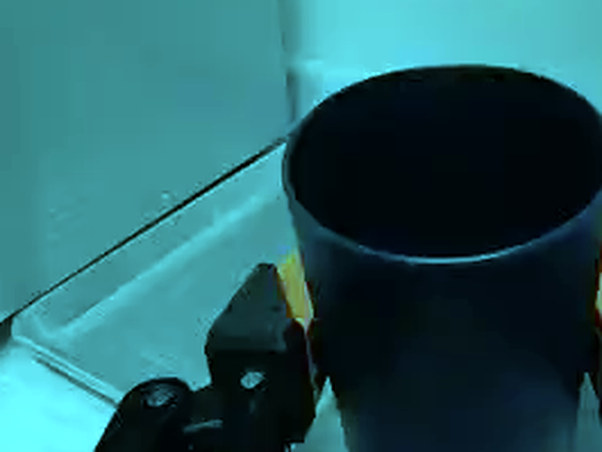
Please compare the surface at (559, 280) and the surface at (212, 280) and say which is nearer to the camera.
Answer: surface at (559, 280)
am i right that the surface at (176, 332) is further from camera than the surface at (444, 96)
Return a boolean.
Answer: true
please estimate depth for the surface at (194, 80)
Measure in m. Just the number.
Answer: 0.499
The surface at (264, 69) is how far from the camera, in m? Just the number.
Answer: 0.559
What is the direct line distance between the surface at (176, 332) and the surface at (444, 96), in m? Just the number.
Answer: 0.354
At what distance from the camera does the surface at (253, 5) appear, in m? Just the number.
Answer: 0.517
